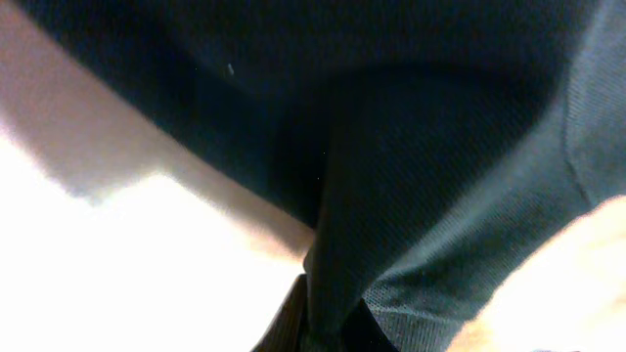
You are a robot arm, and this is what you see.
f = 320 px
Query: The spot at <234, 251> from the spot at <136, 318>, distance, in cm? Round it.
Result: Somewhere around 4 cm.
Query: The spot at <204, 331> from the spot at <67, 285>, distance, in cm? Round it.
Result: Somewhere around 5 cm.
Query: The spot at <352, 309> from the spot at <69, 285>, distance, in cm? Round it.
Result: Somewhere around 8 cm.
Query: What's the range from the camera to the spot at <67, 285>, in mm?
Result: About 85 mm.
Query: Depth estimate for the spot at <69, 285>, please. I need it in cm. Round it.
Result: 9 cm.
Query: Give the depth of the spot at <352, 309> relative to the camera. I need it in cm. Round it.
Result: I'd say 7 cm.
